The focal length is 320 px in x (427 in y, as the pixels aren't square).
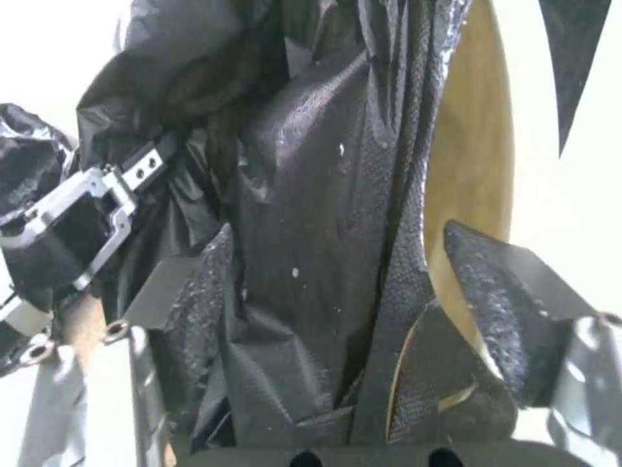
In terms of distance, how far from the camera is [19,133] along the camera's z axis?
2.977 feet

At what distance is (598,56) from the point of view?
27.5 centimetres

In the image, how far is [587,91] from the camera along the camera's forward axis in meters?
0.291

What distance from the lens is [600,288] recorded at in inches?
14.10

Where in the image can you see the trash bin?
[470,169]

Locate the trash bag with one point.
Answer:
(311,214)

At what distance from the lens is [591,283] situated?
1.184 ft

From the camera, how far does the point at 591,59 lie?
0.911 ft
